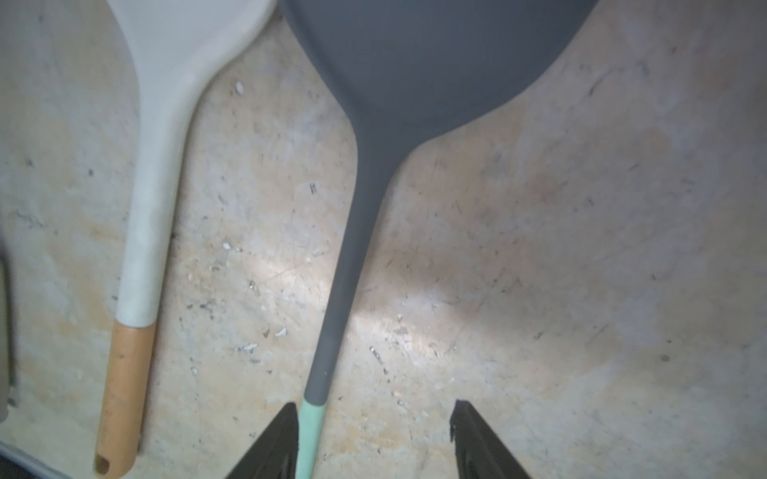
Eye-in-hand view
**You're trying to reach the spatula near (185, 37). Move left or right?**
left

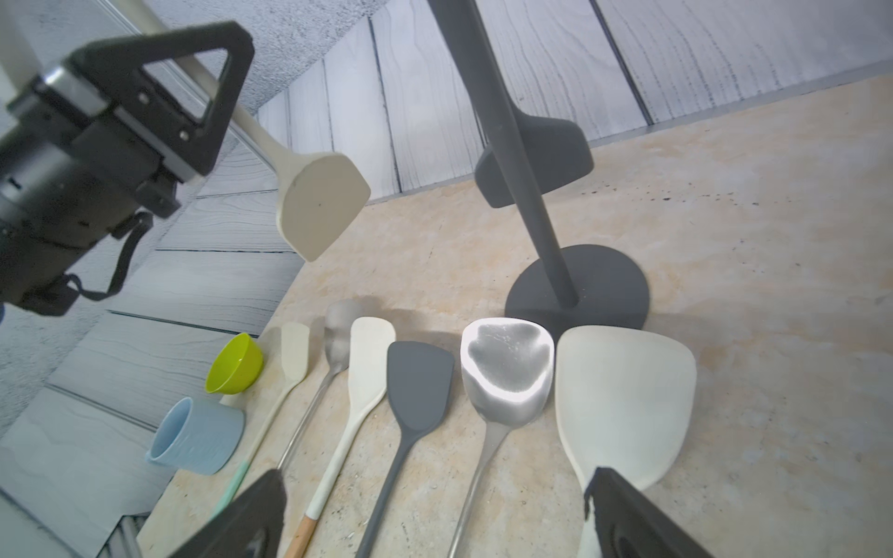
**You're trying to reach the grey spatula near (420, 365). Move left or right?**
left

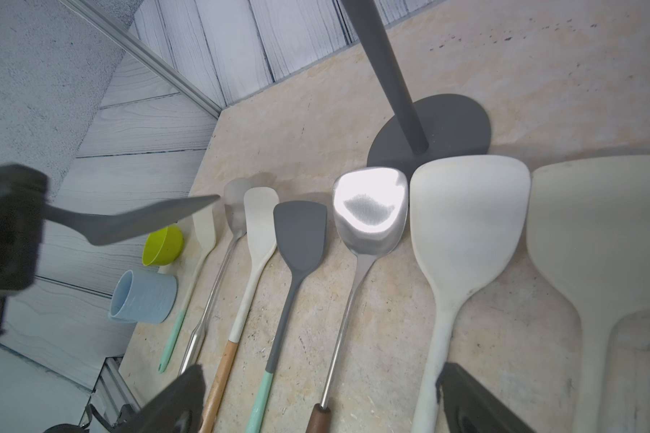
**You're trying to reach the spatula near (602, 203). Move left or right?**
right

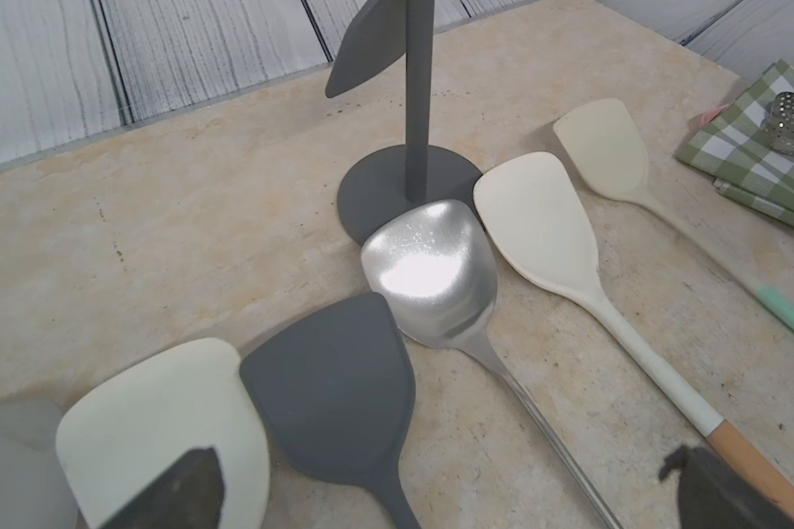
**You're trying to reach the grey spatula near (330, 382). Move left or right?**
left

